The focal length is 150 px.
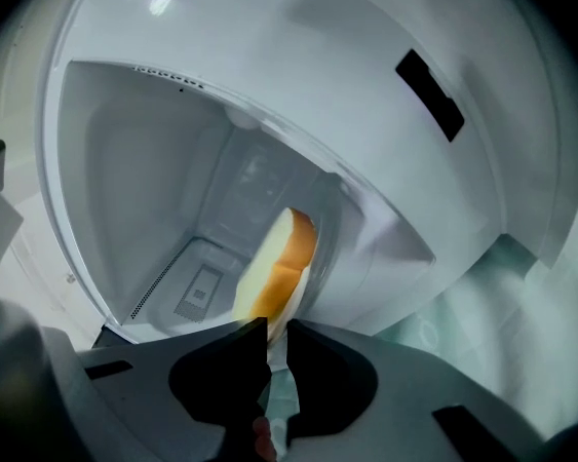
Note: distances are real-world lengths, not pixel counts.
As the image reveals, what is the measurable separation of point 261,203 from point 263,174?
63 mm

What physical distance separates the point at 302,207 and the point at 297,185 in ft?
0.157

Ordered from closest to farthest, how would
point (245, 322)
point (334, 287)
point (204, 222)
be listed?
point (245, 322) < point (334, 287) < point (204, 222)

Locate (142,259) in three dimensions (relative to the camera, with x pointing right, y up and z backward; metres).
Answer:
(-0.230, -0.041, -0.182)

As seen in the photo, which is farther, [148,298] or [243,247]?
[243,247]

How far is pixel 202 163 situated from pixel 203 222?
0.149 meters

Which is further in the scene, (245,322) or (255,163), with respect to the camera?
(255,163)

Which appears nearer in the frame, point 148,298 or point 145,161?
point 145,161

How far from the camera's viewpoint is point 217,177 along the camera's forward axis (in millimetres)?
290

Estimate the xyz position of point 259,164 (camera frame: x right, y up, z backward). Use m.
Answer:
(-0.056, 0.127, -0.282)

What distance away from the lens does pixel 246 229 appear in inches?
13.89

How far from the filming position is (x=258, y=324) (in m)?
0.085

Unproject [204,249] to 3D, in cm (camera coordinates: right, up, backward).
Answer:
(-20.1, -4.4, -33.8)

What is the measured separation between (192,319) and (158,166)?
0.825 ft

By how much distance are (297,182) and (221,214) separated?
0.595 ft

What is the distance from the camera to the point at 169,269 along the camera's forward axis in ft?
0.802

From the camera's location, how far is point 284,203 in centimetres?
32.0

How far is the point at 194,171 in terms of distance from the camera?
0.232 metres

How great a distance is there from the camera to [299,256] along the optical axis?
0.364ft

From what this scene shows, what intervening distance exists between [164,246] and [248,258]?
197 millimetres

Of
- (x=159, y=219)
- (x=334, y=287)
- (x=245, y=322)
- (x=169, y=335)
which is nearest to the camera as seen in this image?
(x=245, y=322)

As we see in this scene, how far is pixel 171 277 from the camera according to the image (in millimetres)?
241

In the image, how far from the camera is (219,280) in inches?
12.57
